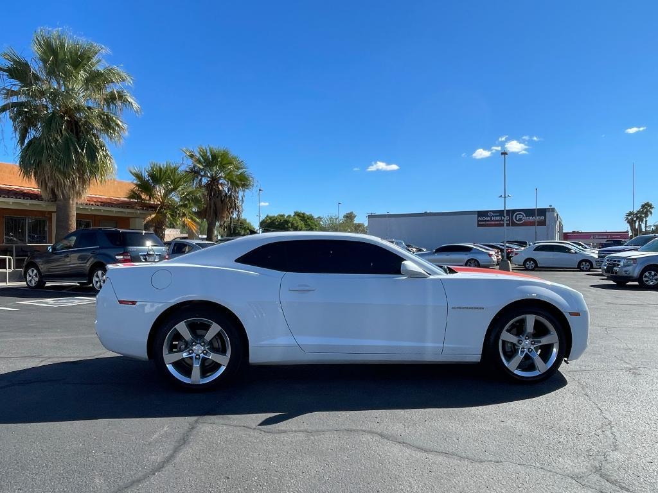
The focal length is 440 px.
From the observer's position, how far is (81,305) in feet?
31.6

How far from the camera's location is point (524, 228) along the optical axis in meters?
50.8

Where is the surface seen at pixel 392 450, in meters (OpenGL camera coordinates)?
(0.45, -1.42, -3.10)

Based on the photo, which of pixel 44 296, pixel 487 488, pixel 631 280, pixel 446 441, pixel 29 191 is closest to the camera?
pixel 487 488

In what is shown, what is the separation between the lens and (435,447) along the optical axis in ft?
10.3

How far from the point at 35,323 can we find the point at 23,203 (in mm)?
11829

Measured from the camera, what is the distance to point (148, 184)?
19.2 meters

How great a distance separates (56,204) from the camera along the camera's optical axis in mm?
16141

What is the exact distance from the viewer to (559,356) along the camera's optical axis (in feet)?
14.4

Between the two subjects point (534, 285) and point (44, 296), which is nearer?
point (534, 285)

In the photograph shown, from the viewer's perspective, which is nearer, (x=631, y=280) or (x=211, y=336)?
(x=211, y=336)

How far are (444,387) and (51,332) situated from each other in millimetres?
5955

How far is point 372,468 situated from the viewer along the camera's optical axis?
286 centimetres

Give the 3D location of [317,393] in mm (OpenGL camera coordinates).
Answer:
(-106, -1386, -4180)

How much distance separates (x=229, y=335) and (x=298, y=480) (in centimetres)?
171

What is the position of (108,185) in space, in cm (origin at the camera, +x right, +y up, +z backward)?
(-1133, 316, -2291)

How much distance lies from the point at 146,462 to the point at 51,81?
52.5 feet

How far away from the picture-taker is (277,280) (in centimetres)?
424

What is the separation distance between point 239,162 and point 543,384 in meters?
20.5

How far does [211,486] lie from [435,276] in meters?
2.67

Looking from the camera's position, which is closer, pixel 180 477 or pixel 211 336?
pixel 180 477

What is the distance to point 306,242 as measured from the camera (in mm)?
4457

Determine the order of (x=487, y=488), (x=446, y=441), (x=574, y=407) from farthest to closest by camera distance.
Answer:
1. (x=574, y=407)
2. (x=446, y=441)
3. (x=487, y=488)
